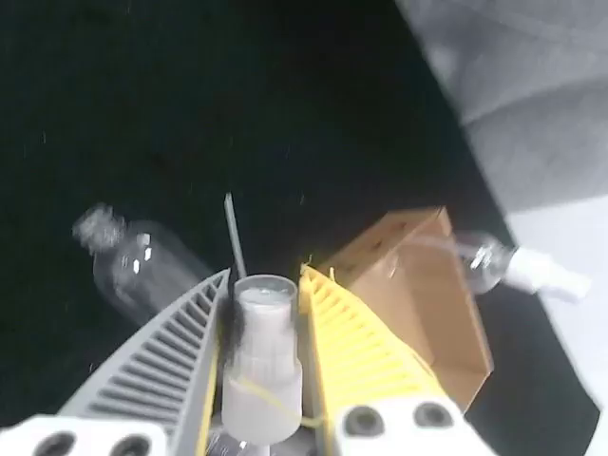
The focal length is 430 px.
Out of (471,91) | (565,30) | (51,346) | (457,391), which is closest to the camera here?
(51,346)

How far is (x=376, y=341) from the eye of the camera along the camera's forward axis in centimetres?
10.1

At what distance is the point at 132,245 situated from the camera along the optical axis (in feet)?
0.665

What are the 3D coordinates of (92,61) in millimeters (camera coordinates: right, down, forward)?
(-104, -83, 224)

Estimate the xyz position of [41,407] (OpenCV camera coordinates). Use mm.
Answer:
(-117, 85, 200)

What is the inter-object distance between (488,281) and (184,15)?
25.0 centimetres

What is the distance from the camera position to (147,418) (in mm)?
80

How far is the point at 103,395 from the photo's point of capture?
8.1 centimetres

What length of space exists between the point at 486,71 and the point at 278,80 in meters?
0.193

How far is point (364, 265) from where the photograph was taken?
28.8cm

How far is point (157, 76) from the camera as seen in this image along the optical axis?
0.802 feet

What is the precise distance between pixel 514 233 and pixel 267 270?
348 millimetres

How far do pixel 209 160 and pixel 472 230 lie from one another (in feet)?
0.976

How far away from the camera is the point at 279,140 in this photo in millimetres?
295

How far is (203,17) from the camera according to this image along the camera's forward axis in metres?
0.265

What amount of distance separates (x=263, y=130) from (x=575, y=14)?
0.222m

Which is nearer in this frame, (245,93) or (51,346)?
(51,346)

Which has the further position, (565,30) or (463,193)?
(463,193)

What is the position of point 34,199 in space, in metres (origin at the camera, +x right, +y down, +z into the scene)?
(-0.122, -0.011, 0.203)

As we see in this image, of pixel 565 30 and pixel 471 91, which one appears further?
pixel 471 91

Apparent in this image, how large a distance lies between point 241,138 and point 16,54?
12.4 cm

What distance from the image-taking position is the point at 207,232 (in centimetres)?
25.7

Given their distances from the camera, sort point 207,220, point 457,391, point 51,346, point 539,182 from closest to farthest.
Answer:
point 51,346
point 207,220
point 457,391
point 539,182
